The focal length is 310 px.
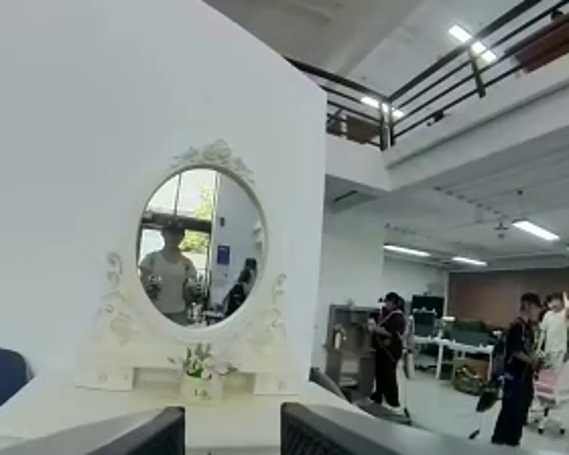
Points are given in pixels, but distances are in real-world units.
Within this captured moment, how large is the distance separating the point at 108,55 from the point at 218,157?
58.0 cm

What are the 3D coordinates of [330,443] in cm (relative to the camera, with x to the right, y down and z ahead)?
(1.6, 6.4, 8.0)

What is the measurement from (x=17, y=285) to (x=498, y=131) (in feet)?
10.605

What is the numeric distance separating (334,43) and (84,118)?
194.82 inches

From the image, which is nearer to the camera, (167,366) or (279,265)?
(167,366)

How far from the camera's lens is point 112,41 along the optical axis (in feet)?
3.211

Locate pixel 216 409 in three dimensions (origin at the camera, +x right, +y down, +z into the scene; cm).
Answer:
(-16.9, 48.4, 71.6)

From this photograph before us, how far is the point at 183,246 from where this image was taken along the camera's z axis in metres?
0.998

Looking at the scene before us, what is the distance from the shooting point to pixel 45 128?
0.823m

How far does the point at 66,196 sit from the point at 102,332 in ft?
1.492

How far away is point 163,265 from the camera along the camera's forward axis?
952 mm

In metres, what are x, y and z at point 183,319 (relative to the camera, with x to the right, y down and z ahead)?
(-0.329, 0.306, 0.945)

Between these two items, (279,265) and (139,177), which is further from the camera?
(279,265)

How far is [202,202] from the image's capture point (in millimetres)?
1052

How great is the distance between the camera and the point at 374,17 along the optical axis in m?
4.116

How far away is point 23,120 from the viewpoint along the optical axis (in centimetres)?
79.0

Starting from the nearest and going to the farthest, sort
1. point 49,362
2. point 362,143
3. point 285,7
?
point 49,362 → point 362,143 → point 285,7

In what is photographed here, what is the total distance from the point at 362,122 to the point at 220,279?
3.384 metres

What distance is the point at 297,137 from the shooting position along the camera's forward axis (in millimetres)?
1275

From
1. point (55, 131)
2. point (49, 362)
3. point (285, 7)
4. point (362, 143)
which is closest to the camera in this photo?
point (49, 362)

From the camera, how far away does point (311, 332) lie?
1145mm

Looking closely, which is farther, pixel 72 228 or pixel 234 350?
pixel 234 350

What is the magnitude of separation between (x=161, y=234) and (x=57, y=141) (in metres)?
0.477
